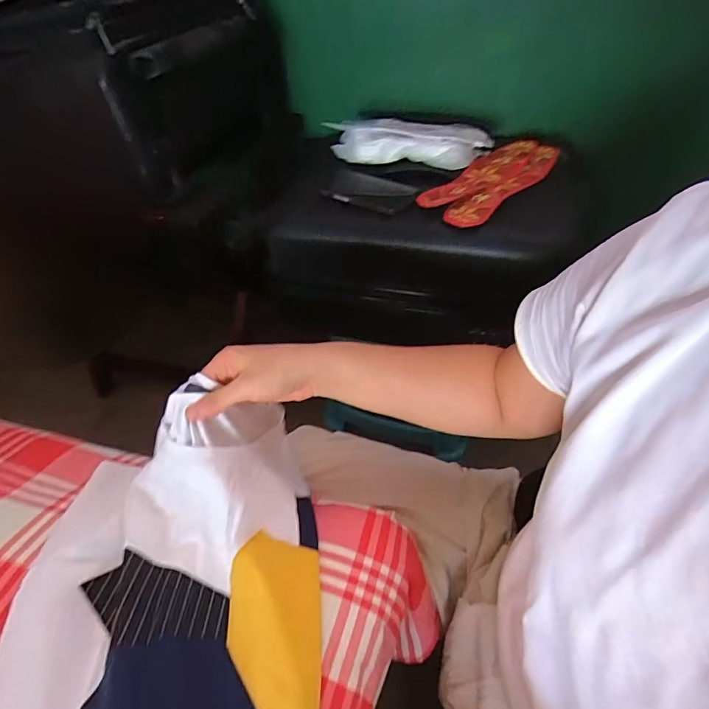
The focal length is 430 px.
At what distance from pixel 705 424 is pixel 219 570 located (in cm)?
34.6

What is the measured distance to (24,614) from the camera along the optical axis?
13.10 inches

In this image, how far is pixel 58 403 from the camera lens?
1079 mm

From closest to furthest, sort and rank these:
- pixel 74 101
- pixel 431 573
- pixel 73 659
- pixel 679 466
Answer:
pixel 679 466 < pixel 73 659 < pixel 431 573 < pixel 74 101

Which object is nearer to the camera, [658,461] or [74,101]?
[658,461]

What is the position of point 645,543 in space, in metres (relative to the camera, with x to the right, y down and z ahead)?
(0.149, 0.096, 0.220)

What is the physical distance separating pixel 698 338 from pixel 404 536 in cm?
31.5

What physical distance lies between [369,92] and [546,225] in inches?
24.37

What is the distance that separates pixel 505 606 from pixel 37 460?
52.7cm

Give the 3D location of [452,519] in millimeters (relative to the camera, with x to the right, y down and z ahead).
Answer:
(111, 185, 486)

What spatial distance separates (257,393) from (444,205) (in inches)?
15.13

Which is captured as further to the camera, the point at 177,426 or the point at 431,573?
the point at 431,573

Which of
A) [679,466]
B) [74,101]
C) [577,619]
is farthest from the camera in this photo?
[74,101]

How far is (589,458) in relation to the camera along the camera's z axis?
253 mm

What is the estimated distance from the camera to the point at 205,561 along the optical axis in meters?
0.36

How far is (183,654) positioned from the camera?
0.31m

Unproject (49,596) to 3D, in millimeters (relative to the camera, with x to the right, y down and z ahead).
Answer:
(-242, 192, 343)

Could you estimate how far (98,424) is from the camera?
3.491 feet

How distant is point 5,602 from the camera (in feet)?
1.17

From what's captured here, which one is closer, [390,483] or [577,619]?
[577,619]

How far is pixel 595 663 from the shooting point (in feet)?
0.80

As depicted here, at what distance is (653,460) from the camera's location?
0.22 meters
